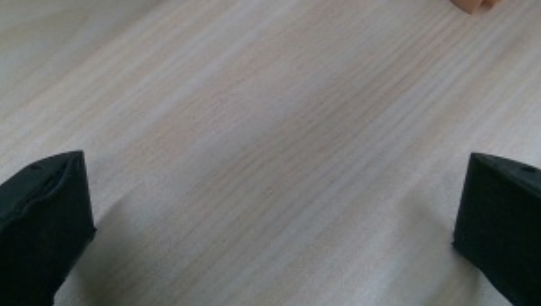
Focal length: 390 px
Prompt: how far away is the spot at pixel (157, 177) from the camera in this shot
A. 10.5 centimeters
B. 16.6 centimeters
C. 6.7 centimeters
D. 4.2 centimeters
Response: A

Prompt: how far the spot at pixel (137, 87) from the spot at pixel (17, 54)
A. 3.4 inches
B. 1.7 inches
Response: B

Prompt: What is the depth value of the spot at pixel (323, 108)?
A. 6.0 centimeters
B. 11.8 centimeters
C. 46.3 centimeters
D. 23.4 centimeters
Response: B

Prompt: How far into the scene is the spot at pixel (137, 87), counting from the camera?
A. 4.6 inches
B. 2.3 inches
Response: A

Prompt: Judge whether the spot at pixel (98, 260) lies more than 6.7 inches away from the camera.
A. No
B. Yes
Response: A

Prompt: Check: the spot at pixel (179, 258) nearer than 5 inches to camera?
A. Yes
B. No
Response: A

